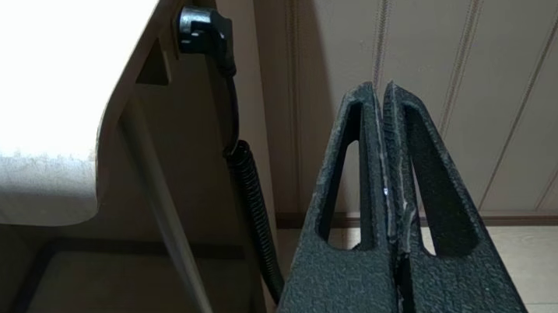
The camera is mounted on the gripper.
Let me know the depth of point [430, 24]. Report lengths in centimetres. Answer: 66.5 cm
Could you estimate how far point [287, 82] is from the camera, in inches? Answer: 30.9 in
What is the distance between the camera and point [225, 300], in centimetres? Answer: 108.1 cm
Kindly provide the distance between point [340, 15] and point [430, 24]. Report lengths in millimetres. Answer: 126 mm
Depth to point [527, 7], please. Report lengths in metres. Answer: 0.626 m
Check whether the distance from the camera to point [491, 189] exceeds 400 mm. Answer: Yes
